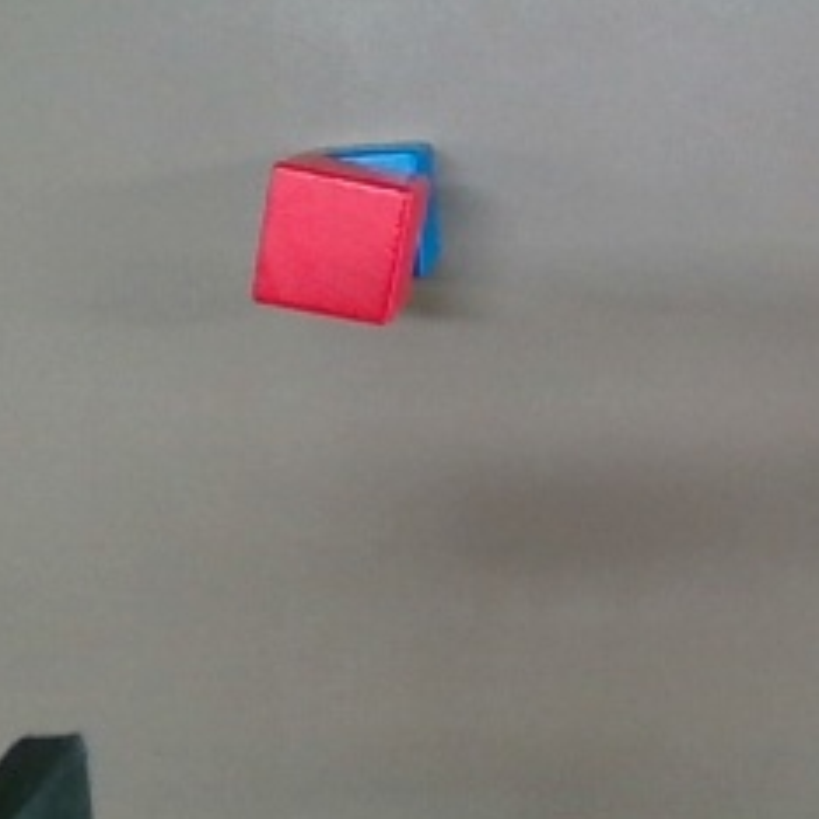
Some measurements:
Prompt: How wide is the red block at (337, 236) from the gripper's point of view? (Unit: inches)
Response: About 2.1in across.

